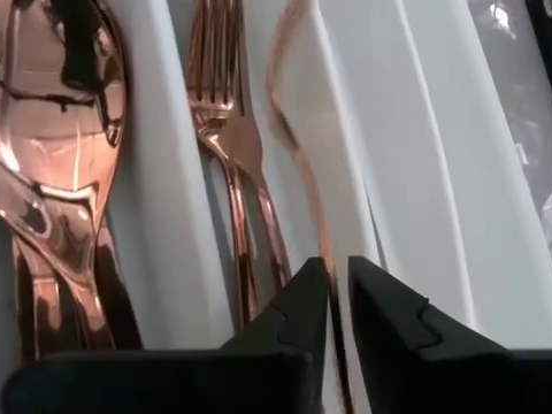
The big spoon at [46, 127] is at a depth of 93 mm.
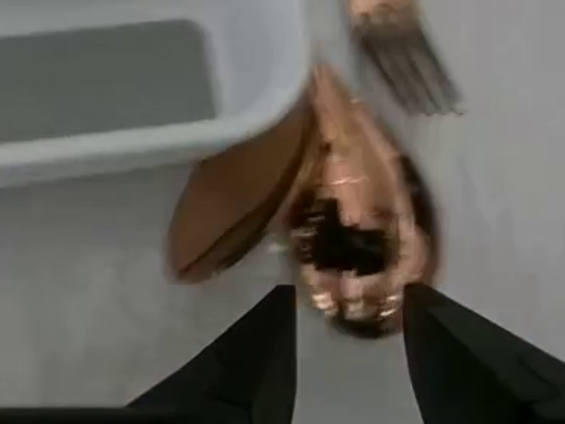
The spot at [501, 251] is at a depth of 140 mm.
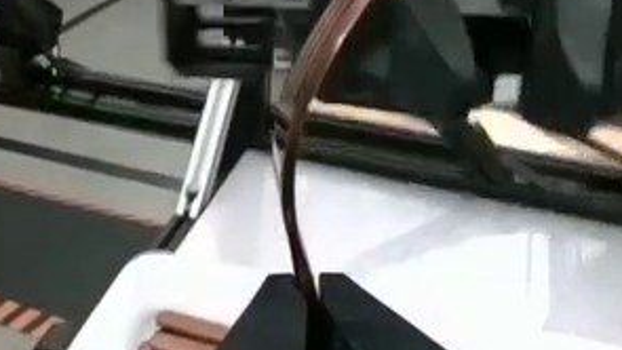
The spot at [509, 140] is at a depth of 641 mm.
